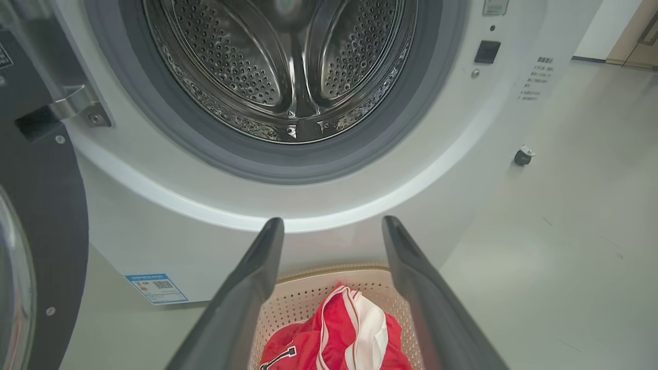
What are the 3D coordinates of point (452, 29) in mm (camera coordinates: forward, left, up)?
(226, -113, 156)

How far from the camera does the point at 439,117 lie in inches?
11.22

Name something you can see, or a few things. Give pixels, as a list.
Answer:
- drum (231, 66)

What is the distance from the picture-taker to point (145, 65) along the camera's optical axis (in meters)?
0.222

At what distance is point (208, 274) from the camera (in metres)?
0.399

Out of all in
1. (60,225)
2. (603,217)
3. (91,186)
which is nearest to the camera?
(60,225)

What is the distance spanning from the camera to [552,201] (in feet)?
2.635

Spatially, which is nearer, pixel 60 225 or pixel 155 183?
pixel 60 225

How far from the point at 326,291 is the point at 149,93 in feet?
1.183

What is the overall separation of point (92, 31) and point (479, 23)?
33.7 cm

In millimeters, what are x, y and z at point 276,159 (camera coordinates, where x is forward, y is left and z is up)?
(309, 66, 48)

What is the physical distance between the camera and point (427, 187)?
34.9 centimetres

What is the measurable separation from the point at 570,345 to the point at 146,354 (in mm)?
803

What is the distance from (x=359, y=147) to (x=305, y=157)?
0.068 m

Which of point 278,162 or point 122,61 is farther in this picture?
point 278,162

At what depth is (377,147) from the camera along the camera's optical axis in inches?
12.18

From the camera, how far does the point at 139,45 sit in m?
0.214

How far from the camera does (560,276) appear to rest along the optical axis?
0.602m
